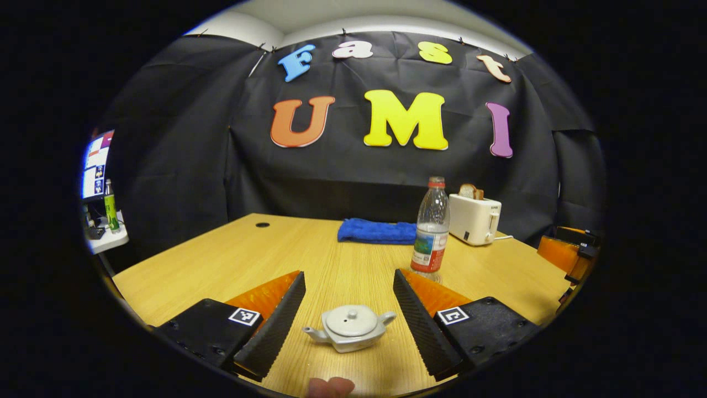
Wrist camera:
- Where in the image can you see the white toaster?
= 475,218
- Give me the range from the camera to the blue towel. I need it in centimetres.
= 55.7
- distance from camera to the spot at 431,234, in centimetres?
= 27.0
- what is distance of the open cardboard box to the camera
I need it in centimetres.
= no open cardboard box in view
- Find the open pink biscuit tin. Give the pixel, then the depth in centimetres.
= no open pink biscuit tin visible
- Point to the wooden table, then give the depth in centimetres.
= 248,260, 34.0cm
